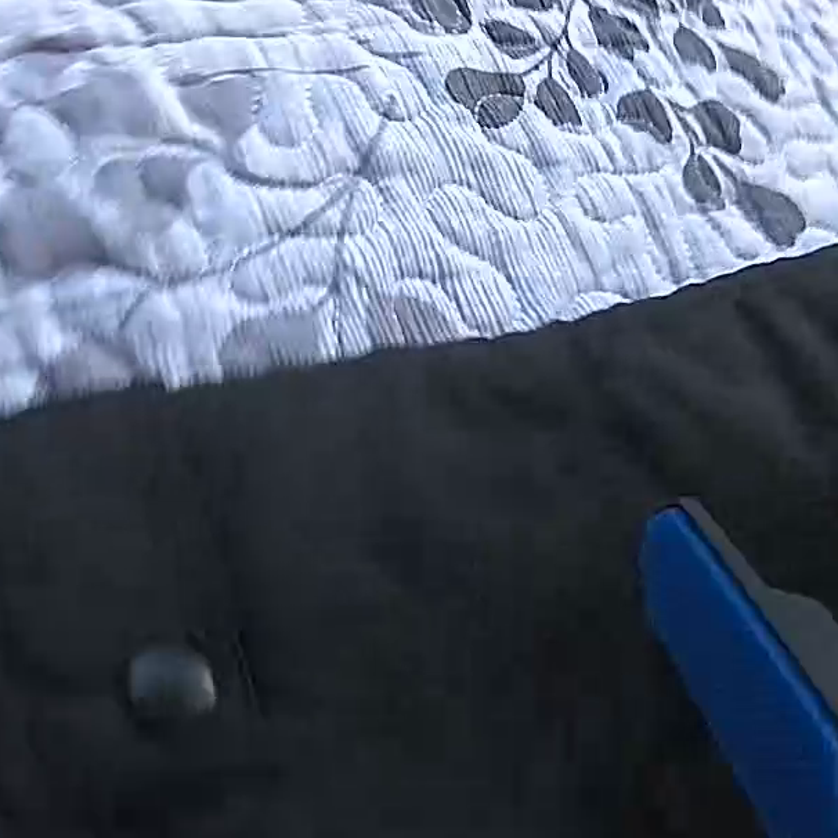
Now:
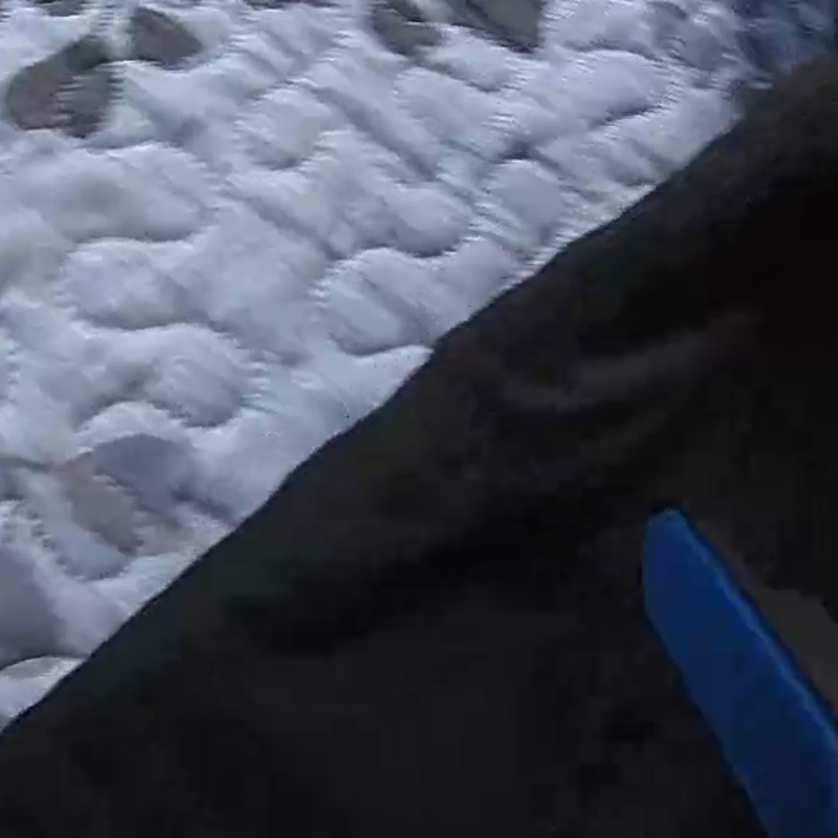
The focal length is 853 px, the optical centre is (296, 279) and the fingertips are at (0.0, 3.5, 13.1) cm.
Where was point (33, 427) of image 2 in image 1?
[372, 260]
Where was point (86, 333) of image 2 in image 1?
[430, 231]
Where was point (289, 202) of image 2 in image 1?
[588, 239]
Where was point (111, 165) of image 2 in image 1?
[495, 152]
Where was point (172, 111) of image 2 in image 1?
[543, 146]
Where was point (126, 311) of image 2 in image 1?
[461, 235]
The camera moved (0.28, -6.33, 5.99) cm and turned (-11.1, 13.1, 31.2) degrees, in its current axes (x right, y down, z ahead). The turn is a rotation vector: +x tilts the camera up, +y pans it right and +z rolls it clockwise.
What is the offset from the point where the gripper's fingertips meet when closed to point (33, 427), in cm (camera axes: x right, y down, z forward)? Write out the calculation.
Same point in image 1: (372, 260)
Lens distortion: small
Corrected for the turn = (372, 260) rotated by (11.1, -13.1, -31.2) degrees = (117, 114)
Shift in y = 114 - 427 = -313 px
Pixels from centre = 114 - 279 = -165 px
Depth = (focal length * move down - pixels from centre * move ahead) / shift = (853 * (-6.33) - (-165) * 5.99) / (-313) = (-5399.49 - (-988.35)) / (-313) = -4411.14 / (-313) = 14.1 cm
Right of the camera: about -4.5 cm
Down from the camera: about 2.6 cm
Offset = (right, down, depth) - fingertips = (-4.5, 2.6, 14.1) - (0.0, 3.5, 13.1) = (-4.5, -0.9, 1.0) cm
Between the fingers? maybe
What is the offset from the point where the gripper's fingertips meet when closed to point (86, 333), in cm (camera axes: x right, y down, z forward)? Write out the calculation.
Same point in image 1: (430, 231)
Lens distortion: small
Corrected for the turn = (430, 231) rotated by (11.1, -13.1, -31.2) degrees = (153, 57)
Shift in y = 57 - 333 = -276 px
Pixels from centre = 57 - 279 = -222 px
Depth = (focal length * move down - pixels from centre * move ahead) / shift = (853 * (-6.33) - (-222) * 5.99) / (-276) = (-5399.49 - (-1329.78)) / (-276) = -4069.71 / (-276) = 14.7 cm
Right of the camera = (x - centre x) * depth / focal length = (86 - 296) * 14.7 / 853 = -3.6 cm
Down from the camera = (y - centre y) * depth / focal length = (333 - 279) * 14.7 / 853 = 0.9 cm
Offset = (right, down, depth) - fingertips = (-3.6, 0.9, 14.7) - (0.0, 3.5, 13.1) = (-3.6, -2.6, 1.6) cm
Between the fingers? no
